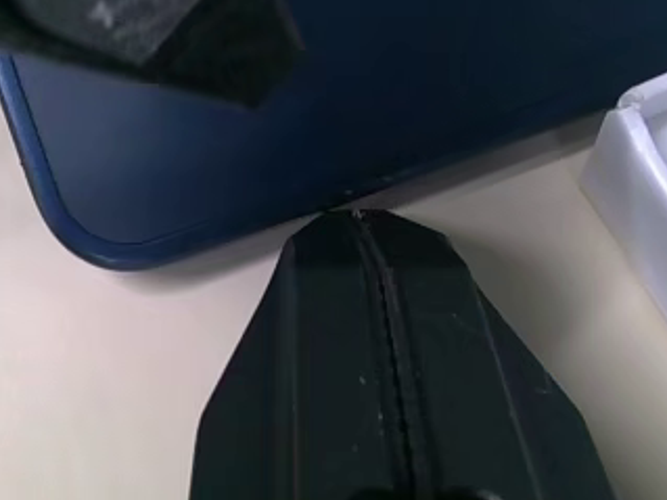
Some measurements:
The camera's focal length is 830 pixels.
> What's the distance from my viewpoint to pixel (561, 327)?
101 mm.
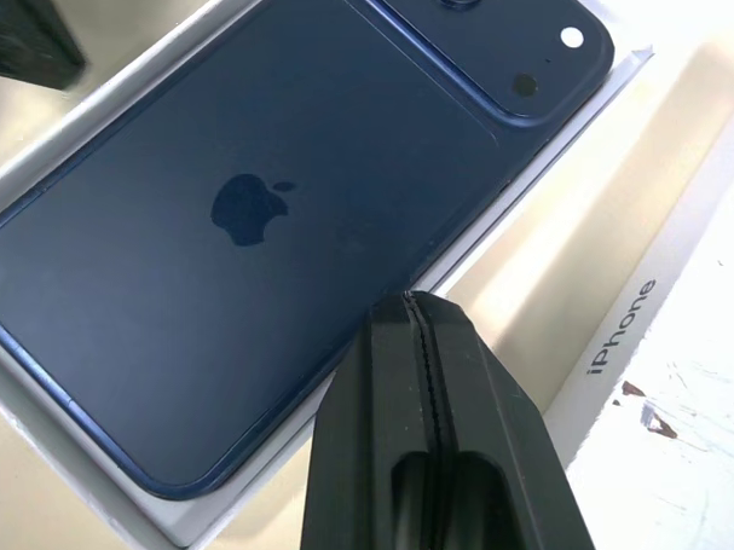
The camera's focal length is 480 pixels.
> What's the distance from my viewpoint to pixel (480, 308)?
122 mm.
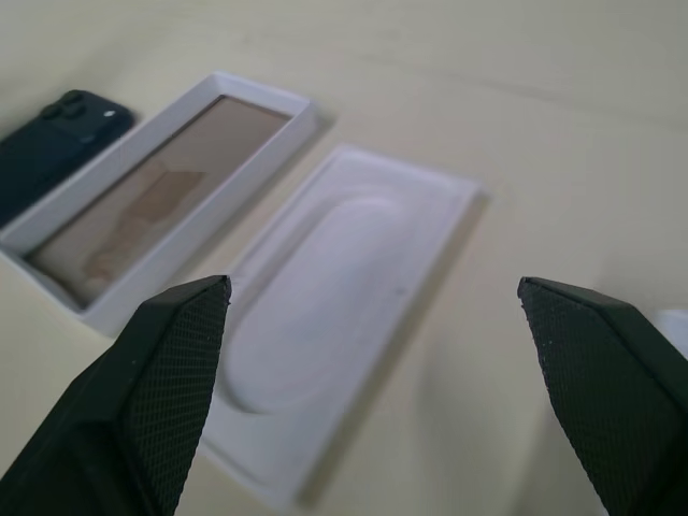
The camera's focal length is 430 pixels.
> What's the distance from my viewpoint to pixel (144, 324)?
72 mm.
